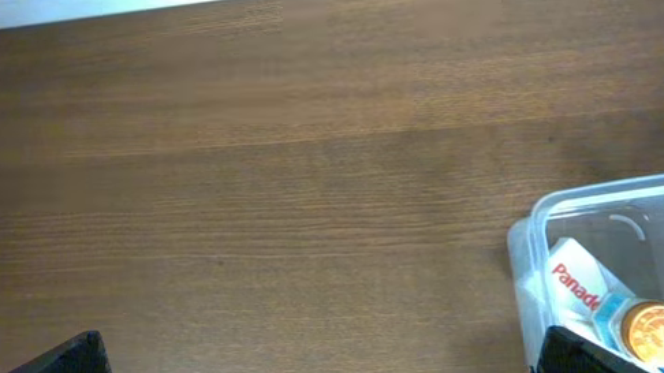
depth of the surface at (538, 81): 38.9 cm
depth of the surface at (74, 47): 44.7 cm
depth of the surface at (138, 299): 40.0 cm
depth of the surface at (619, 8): 39.0 cm
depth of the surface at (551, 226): 36.9 cm
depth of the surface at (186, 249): 40.2 cm
